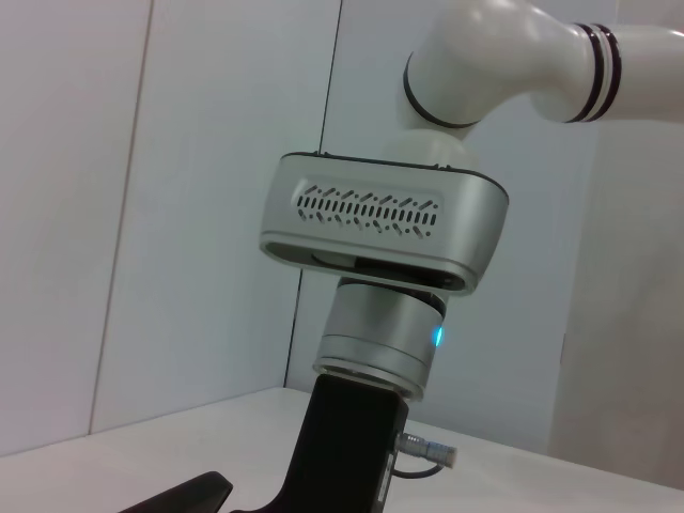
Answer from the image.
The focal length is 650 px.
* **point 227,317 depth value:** 822 millimetres
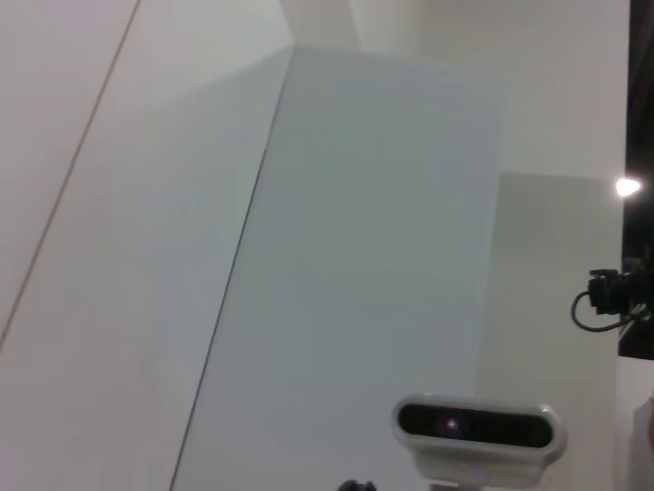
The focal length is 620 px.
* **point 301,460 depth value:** 823 millimetres
